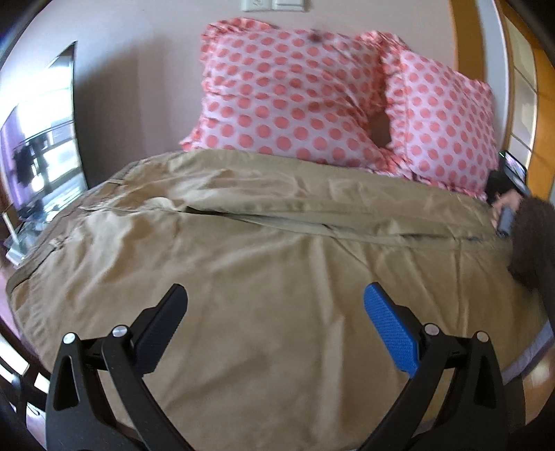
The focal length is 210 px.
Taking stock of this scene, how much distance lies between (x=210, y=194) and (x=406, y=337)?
0.243m

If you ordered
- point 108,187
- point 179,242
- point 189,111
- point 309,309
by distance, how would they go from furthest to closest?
point 189,111 > point 108,187 > point 179,242 > point 309,309

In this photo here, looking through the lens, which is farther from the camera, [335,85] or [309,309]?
[335,85]

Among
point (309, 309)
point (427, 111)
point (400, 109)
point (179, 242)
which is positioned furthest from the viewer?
point (400, 109)

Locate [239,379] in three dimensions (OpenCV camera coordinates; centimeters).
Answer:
(-2.3, 9.4, 10.6)

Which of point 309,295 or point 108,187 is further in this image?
point 108,187

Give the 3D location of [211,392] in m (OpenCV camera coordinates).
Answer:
(-0.039, 0.100, 0.096)

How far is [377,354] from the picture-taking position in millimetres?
119

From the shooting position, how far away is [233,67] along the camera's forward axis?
0.386 metres

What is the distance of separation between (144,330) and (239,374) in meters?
0.073

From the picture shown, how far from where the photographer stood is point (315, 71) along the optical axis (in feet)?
1.258

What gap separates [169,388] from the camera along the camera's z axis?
0.092 meters

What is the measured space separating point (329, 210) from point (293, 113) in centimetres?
26.0

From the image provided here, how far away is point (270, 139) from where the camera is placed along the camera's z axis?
38.7 centimetres

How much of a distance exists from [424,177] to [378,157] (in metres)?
0.126

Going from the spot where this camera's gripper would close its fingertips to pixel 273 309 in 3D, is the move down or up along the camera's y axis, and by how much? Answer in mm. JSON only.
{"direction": "down", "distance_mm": 28}

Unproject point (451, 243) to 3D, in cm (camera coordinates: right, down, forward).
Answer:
(23.8, 2.1, 21.9)

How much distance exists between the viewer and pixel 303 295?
16.7 cm

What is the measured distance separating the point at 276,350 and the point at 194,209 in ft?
0.611

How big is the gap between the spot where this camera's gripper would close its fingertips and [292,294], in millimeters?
44

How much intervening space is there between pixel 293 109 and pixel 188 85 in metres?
0.360

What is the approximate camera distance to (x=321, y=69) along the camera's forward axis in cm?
38.2

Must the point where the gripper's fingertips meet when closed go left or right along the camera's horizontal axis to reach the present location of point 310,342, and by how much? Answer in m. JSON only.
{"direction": "right", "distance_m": 0.023}

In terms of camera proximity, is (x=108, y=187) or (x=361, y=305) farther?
(x=108, y=187)

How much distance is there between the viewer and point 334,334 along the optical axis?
0.136m

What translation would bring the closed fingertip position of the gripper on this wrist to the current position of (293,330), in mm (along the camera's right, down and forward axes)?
(12, 38, 9)

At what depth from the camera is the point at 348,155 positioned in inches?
15.84
